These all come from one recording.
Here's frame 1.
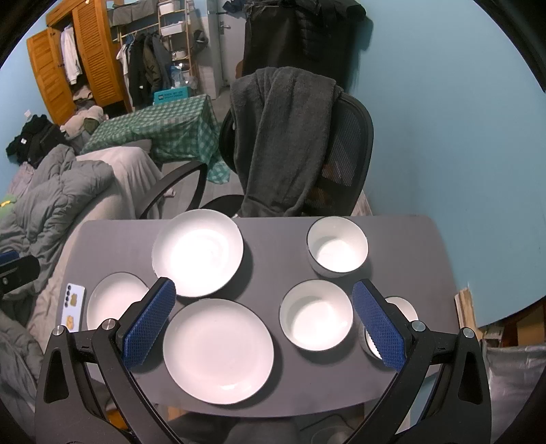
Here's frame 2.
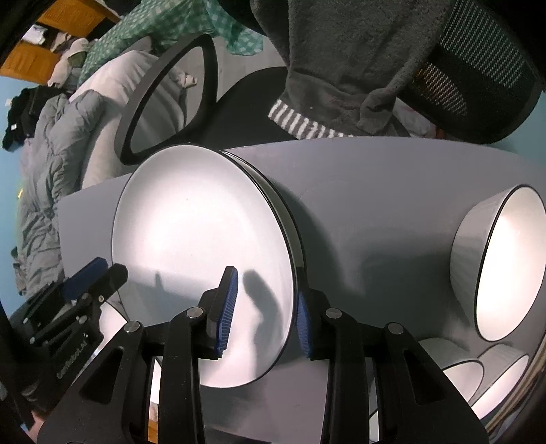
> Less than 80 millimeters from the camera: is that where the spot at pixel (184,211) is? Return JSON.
{"result": false}
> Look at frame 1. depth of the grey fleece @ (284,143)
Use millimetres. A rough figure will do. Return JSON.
{"result_mm": 509}
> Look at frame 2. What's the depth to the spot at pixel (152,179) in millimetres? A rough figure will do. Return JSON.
{"result_mm": 138}
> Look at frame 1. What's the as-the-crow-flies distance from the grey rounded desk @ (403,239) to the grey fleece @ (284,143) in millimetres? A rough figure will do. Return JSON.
{"result_mm": 368}
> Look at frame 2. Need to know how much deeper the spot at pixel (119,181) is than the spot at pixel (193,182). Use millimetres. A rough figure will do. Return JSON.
{"result_mm": 68}
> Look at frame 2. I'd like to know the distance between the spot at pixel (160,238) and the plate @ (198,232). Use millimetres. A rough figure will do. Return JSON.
{"result_mm": 39}
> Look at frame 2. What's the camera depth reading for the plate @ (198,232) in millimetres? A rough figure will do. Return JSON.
{"result_mm": 144}
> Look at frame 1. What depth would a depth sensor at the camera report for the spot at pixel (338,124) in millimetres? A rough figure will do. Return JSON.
{"result_mm": 424}
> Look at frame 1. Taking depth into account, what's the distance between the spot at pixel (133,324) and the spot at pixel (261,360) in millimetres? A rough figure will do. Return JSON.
{"result_mm": 264}
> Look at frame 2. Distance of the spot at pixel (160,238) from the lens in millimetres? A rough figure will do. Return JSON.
{"result_mm": 156}
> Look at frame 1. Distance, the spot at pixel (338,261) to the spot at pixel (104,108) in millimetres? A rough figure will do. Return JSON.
{"result_mm": 2562}
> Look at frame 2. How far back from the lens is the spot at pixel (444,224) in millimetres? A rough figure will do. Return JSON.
{"result_mm": 116}
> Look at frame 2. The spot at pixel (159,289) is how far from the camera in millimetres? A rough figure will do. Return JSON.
{"result_mm": 158}
